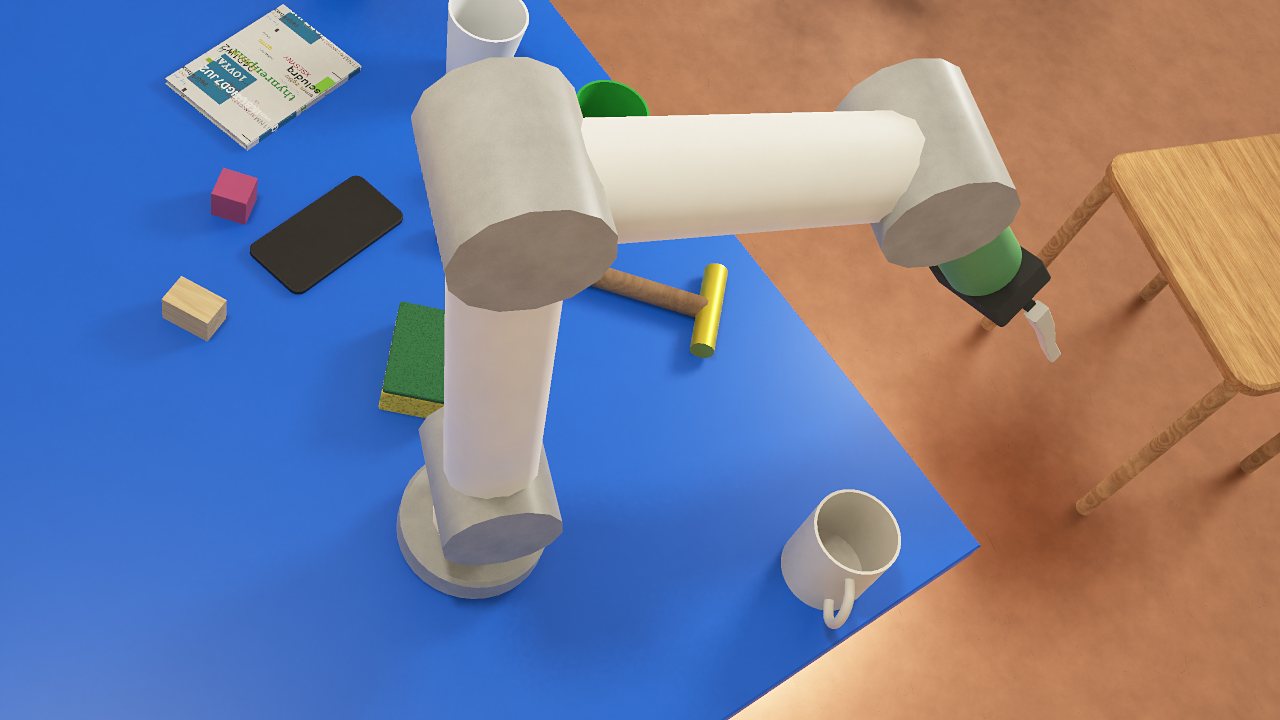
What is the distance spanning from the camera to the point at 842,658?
2.135m

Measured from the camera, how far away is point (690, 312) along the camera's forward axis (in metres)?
1.514

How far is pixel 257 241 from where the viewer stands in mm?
1425

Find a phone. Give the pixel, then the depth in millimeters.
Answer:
[326,234], 1452 millimeters

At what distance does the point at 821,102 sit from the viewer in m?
2.754

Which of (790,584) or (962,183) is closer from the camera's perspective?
(962,183)

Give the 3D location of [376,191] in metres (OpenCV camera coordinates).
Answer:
(-0.282, -0.180, 1.497)

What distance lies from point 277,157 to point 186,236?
0.141m

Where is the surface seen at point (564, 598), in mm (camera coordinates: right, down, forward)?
(-71, 225, 1319)

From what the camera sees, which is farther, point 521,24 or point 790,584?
point 521,24

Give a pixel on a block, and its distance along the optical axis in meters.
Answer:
(234, 196), 1.413 meters

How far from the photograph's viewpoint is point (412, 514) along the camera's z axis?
50.59 inches

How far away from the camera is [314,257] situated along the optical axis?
143.3 centimetres

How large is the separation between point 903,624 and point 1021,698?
0.214 m

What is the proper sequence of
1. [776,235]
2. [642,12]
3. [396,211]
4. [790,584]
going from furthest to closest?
1. [642,12]
2. [776,235]
3. [396,211]
4. [790,584]

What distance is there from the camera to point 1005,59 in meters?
2.969

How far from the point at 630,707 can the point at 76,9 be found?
37.82 inches

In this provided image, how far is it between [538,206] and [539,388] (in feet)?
0.862

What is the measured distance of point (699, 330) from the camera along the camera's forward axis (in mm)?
1494
